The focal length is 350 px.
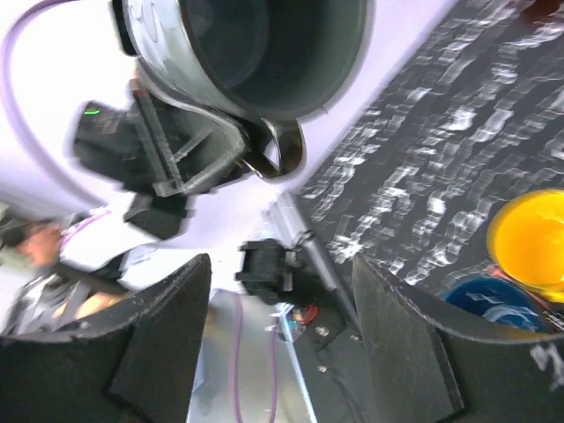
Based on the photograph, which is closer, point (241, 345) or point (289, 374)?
point (289, 374)

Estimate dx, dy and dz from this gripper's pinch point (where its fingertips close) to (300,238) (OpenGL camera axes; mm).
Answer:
(31, -27, -553)

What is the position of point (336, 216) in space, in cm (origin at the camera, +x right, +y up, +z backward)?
(9.4, -0.2, -64.4)

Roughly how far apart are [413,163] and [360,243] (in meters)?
0.153

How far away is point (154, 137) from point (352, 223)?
42.4 cm

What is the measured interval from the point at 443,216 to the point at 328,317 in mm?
229

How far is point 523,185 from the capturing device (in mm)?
398

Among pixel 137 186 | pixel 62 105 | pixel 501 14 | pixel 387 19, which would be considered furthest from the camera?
pixel 387 19

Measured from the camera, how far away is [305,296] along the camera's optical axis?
567mm

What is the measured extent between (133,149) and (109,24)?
389 millimetres

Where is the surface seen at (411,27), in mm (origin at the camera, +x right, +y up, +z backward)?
(248, 368, -671)

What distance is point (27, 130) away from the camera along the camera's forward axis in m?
0.627

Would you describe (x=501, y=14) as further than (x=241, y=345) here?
No

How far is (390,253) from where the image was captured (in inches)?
20.01

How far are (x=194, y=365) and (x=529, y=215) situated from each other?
1.034ft

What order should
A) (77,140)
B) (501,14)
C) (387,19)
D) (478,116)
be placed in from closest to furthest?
1. (77,140)
2. (478,116)
3. (501,14)
4. (387,19)

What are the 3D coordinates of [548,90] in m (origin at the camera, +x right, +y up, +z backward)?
(0.327, 0.155, -0.424)

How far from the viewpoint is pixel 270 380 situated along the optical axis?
1.925 ft

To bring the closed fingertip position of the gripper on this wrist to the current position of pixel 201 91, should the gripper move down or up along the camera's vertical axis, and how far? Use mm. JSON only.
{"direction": "up", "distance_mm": 69}

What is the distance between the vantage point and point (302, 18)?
0.589ft

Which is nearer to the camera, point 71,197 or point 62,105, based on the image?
point 62,105

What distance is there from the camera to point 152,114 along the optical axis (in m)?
0.232

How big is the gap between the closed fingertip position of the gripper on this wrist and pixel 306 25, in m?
0.123

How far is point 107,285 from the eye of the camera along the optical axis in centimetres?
52.3

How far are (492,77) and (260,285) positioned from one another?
17.92 inches

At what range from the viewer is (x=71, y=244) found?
47.8 centimetres

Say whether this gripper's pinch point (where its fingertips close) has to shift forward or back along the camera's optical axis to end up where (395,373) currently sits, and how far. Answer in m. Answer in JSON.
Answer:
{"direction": "back", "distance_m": 0.058}
